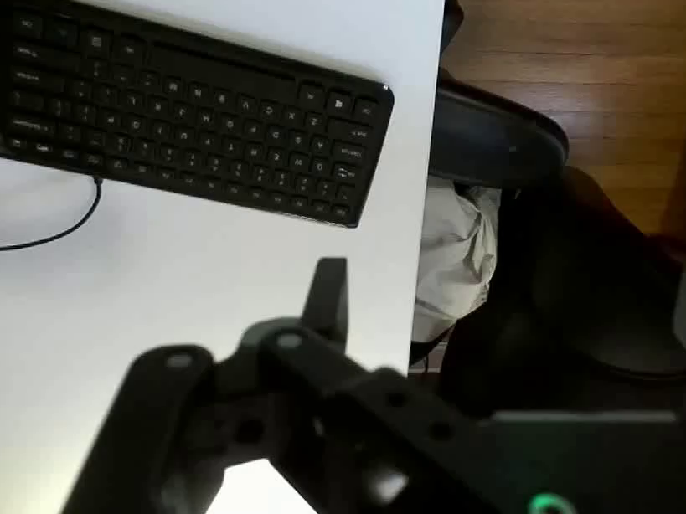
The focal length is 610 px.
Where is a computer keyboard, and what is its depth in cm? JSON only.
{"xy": [188, 100], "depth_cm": 49.5}
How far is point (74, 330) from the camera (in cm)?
61.4
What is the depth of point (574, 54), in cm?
128.9
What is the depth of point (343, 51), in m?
0.506
